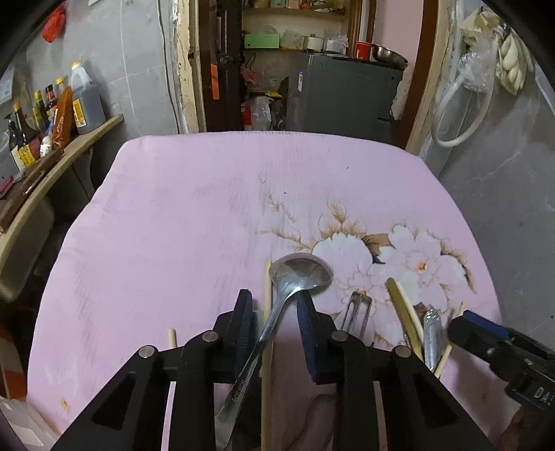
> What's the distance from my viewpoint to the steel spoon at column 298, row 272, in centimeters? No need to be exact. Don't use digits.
fifteen centimetres
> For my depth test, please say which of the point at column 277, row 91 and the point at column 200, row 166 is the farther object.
the point at column 277, row 91
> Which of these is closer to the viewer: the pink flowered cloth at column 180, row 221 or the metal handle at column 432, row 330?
the metal handle
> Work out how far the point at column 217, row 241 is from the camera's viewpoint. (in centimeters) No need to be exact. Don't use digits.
seventeen centimetres
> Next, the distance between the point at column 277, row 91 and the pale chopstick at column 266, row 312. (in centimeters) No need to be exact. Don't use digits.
one hundred sixty-six centimetres
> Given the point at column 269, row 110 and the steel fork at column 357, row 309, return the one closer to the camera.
the steel fork at column 357, row 309
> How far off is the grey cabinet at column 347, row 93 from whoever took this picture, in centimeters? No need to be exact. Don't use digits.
seventy-one centimetres
